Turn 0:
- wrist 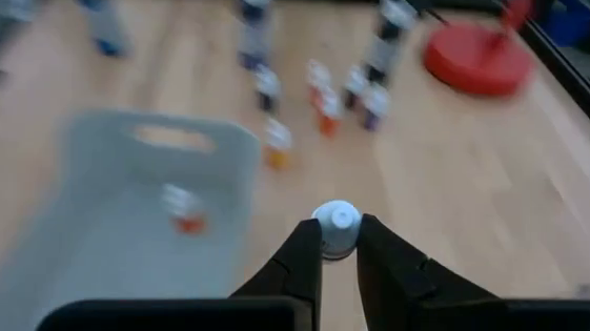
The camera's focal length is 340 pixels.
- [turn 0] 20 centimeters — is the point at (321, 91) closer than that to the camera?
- No
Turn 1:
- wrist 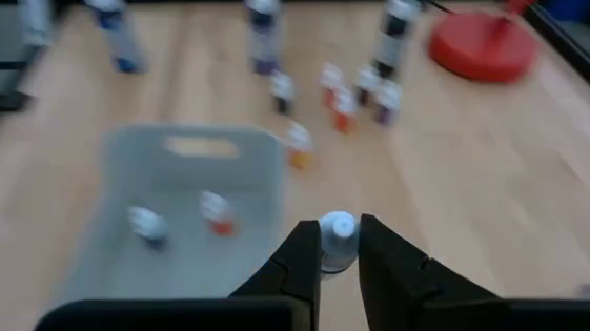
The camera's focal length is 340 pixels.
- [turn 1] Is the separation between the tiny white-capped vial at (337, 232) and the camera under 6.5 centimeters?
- No
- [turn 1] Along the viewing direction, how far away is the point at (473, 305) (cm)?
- I'd say 4.3 centimeters.
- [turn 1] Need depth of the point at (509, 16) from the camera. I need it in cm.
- Its depth is about 42.6 centimeters.
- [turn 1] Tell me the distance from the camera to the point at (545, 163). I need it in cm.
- The depth is 35.1 centimeters.
